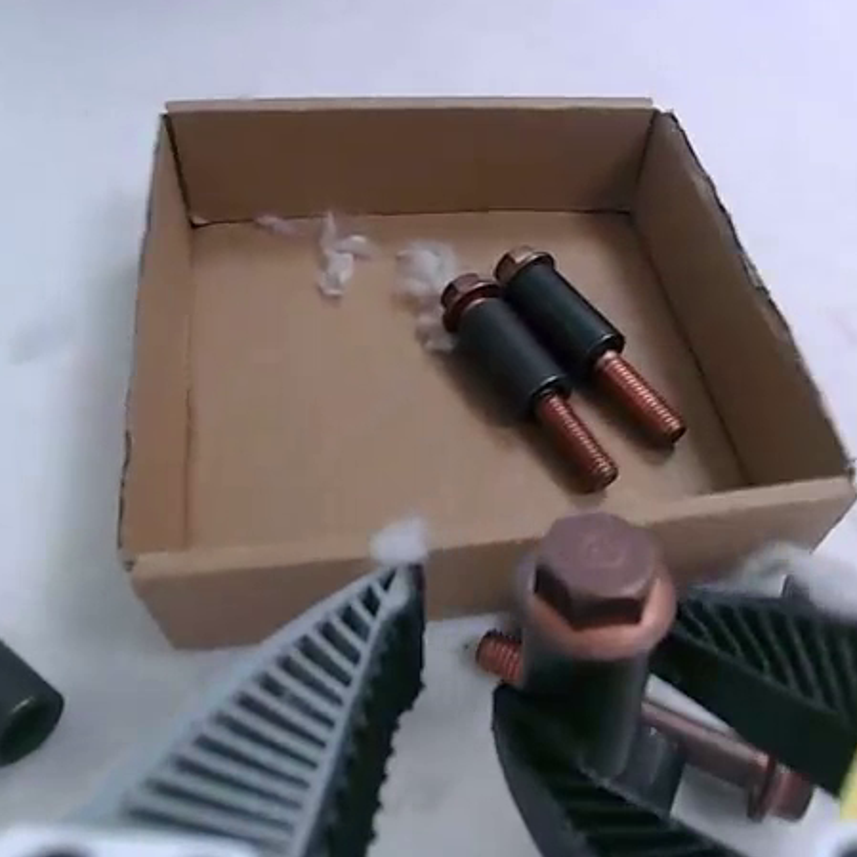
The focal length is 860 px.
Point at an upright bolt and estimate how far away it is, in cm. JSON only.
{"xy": [598, 588], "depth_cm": 10.4}
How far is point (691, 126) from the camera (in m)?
0.34
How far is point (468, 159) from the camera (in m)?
0.29
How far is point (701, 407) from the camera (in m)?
0.25
